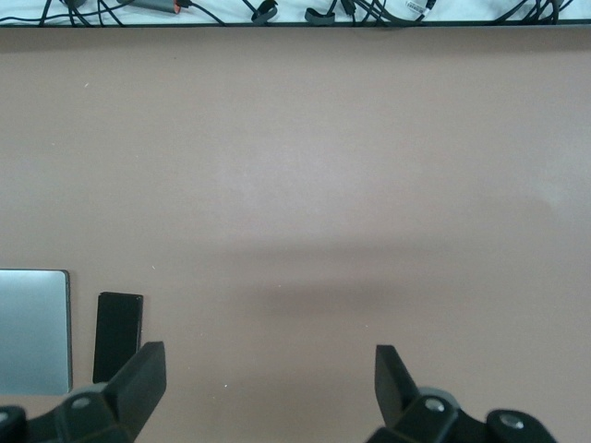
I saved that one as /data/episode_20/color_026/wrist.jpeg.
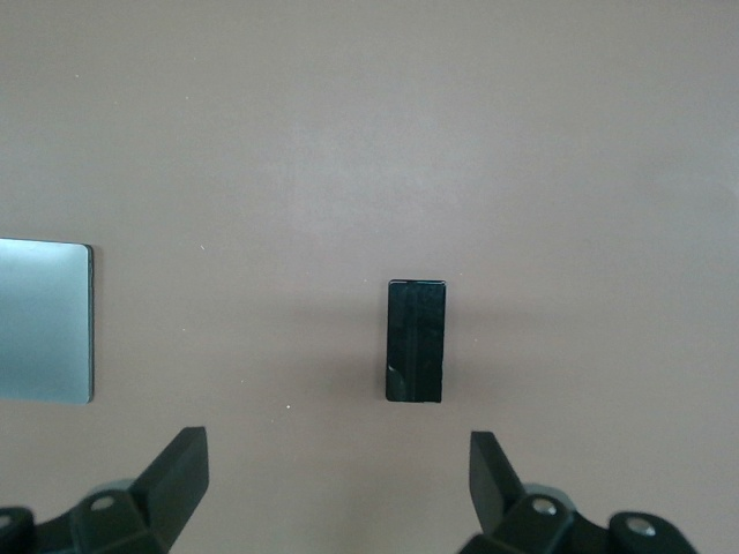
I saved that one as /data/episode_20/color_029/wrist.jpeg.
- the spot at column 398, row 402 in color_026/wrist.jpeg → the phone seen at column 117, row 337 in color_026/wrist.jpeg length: 59.7 cm
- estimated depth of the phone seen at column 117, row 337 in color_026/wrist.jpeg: 59.2 cm
